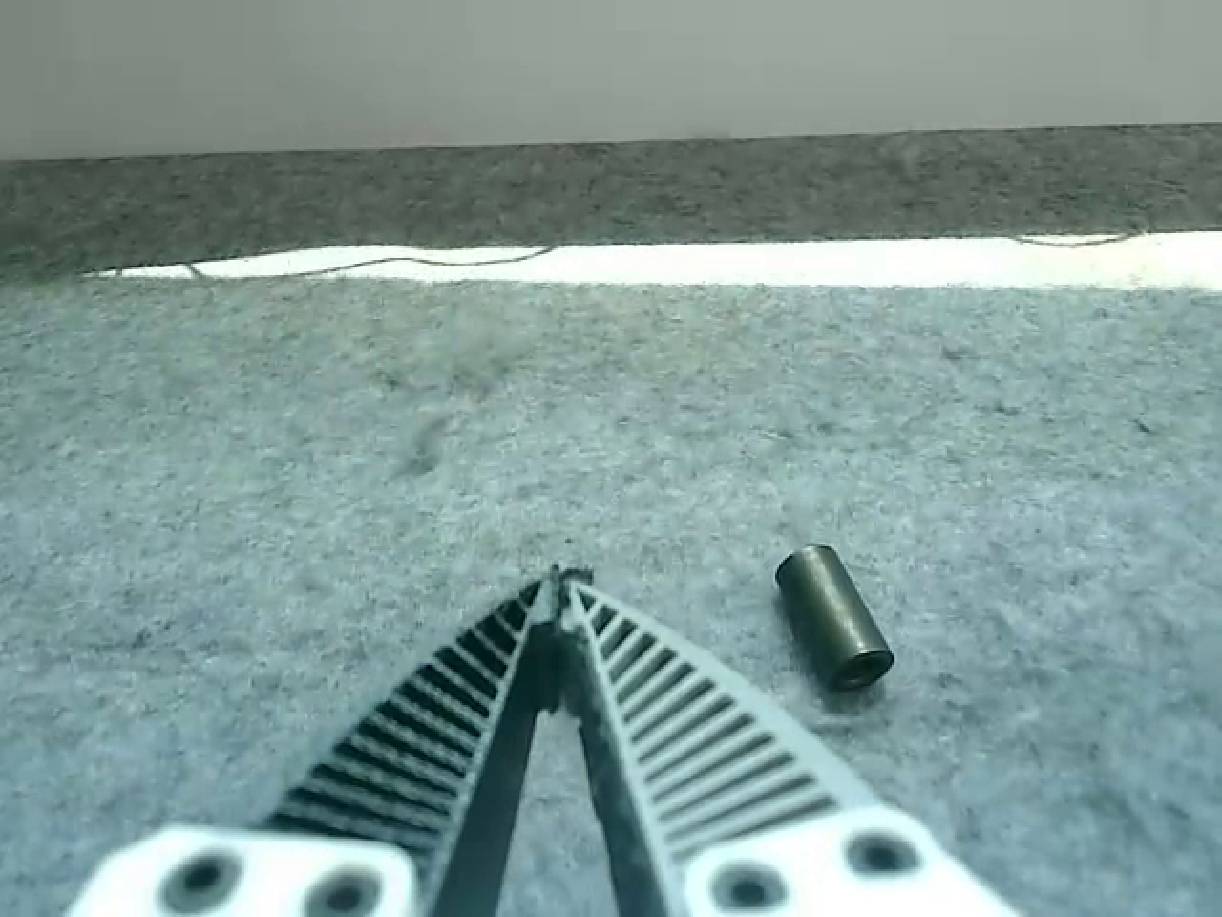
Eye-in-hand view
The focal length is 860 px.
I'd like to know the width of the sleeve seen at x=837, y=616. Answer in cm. 2.0 centimetres
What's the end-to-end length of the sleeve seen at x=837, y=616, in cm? 3.8 centimetres
